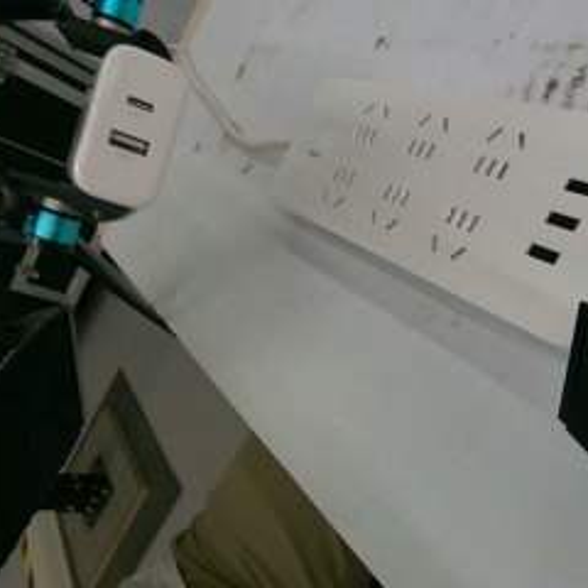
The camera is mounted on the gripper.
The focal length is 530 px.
Prompt: Along whichever side is longest, how long is the white plug-in charger at (135, 106)? Give it in centimetres. Format: JSON
Response: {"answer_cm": 4.7}

Prompt: What's the straight distance from the white plug-in charger at (135, 106) over to the power strip at (532, 202)? Give it in centimetres. Format: JSON
Response: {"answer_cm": 15.6}

Prompt: Depth comparison between the power strip and the white plug-in charger at (135, 106): which is farther? Format: JSON
Response: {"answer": "power strip"}

